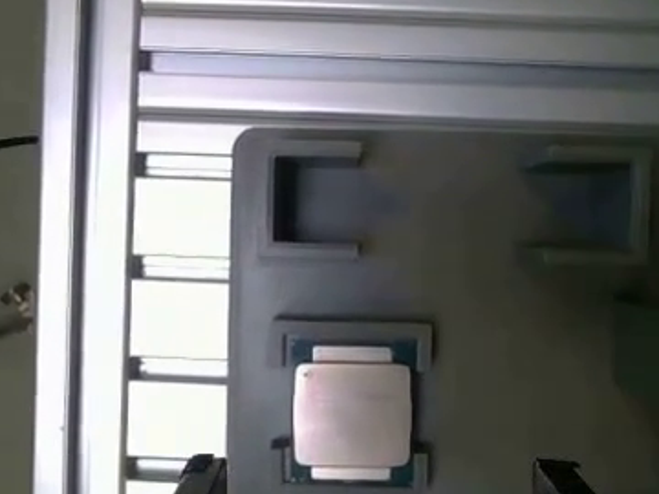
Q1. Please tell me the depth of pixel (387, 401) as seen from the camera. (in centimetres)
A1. 25.8 cm

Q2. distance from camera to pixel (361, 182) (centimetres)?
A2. 27.1 cm

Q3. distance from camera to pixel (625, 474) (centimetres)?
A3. 27.3 cm

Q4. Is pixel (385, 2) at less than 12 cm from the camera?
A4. no

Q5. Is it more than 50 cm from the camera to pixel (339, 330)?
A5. no

